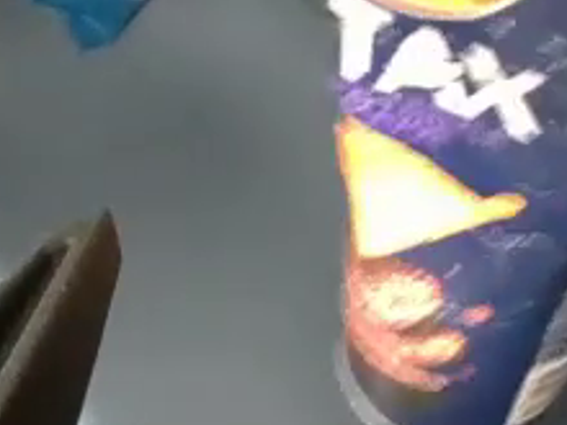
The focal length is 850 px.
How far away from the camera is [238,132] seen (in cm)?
33.9

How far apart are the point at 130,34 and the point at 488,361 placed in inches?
9.43

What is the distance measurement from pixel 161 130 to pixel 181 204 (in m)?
0.039

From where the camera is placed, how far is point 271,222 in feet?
1.014

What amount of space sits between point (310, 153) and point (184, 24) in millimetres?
89

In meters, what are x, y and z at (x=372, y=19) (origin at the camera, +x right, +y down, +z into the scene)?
(0.015, -0.032, 0.142)

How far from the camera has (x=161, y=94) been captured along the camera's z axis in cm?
35.3

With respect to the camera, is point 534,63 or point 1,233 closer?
point 534,63

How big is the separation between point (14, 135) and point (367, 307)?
0.629 feet

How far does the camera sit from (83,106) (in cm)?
35.1

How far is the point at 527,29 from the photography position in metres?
0.122

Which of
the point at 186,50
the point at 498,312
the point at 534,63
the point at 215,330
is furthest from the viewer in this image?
the point at 186,50

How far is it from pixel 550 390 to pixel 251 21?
22.6cm

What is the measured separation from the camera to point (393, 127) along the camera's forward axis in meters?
0.155

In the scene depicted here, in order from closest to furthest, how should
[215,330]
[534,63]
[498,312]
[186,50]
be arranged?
[534,63], [498,312], [215,330], [186,50]

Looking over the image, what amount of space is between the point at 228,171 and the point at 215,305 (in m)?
0.061

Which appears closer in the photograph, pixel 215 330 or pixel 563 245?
pixel 563 245

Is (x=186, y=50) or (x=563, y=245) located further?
(x=186, y=50)

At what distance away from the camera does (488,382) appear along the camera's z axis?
0.198 metres

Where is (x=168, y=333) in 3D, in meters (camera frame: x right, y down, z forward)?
(-0.036, 0.039, 0.281)

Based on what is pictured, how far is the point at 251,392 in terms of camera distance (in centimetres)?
26.4

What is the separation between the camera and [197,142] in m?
0.336

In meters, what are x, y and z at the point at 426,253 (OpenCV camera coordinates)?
(0.029, 0.008, 0.171)
